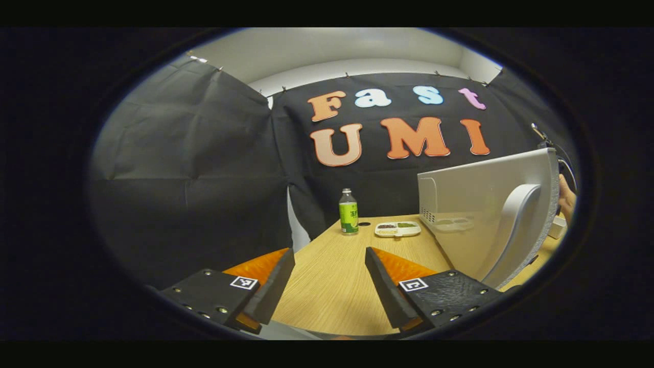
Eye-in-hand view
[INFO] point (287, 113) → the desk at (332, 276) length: 1.169m
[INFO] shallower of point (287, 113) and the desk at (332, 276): the desk at (332, 276)
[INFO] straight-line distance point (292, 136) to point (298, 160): 0.203m
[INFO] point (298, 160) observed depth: 1.039m
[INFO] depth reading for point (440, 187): 0.354m
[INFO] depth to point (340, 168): 0.937m
